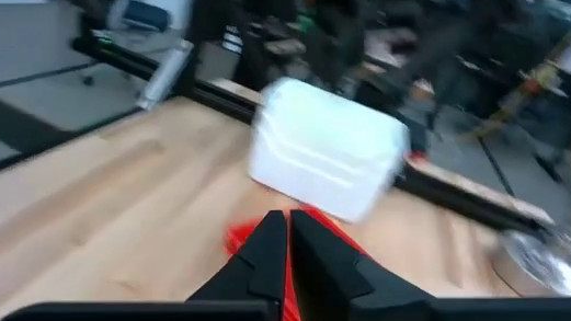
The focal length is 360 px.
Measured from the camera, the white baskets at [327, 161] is 0.46 m away.
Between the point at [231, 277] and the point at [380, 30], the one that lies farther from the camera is the point at [380, 30].
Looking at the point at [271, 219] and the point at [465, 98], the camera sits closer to the point at [271, 219].
